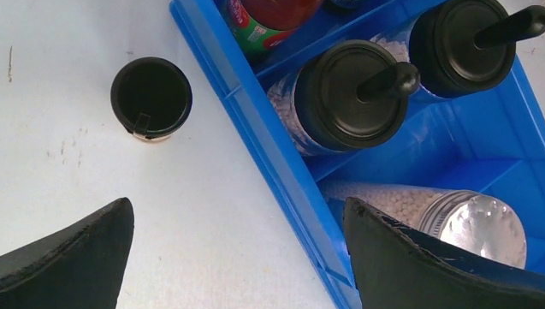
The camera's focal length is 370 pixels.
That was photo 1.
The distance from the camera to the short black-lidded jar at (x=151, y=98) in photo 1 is 18.2 centimetres.
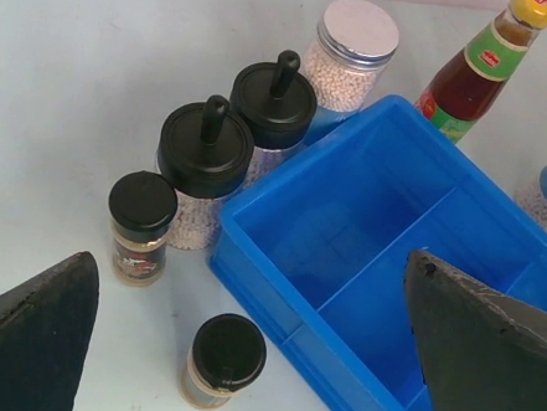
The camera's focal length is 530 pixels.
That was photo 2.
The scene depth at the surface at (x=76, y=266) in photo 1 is 9.3 centimetres.
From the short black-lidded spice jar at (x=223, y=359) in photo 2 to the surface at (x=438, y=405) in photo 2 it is 18.0 centimetres.
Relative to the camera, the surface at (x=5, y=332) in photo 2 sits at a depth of 9.3 centimetres.
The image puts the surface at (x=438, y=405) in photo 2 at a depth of 12.4 centimetres.
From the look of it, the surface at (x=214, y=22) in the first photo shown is 21.5 centimetres from the camera.
